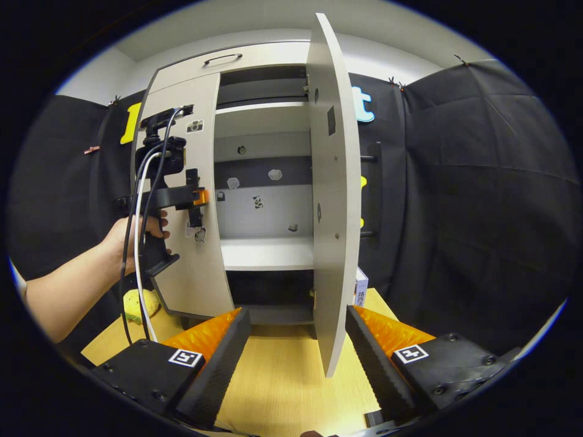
Relative to the camera, the spot at (364,132) sits at a depth of 91 centimeters.
The spot at (364,132) and the spot at (170,332) are 141 centimeters apart.
The spot at (368,249) appears at a camera distance of 102 centimeters.
The distance from the spot at (443,288) to the spot at (362,82) is 143 centimeters.
The distance separating the spot at (231,171) and the spot at (251,260) is roughly 42 centimeters.
From the camera's viewpoint, the closer of the spot at (362,82) and the spot at (231,171) is the spot at (231,171).
Looking through the camera, the spot at (443,288) is about 74 centimeters away.
The depth at the spot at (251,260) is 53 centimeters.
